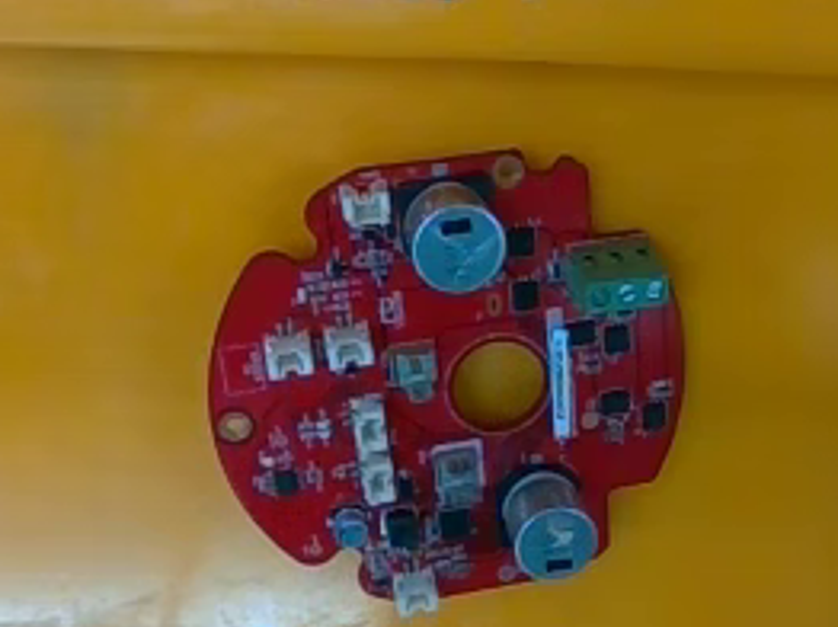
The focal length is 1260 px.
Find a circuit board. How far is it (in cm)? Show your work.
Pixel: (337, 398)
Edges: (216, 435), (678, 319)
Span in pixels = √((678 - 216)² + (435 - 319)²) = 476 px
Real span ≈ 9.1 cm
Distance from the camera = focal length × real span / span in pixels = 1260 × 9.1 / 476 = 24.1 cm
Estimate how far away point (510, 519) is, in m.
0.245
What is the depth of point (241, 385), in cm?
23.8
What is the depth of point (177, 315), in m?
0.243
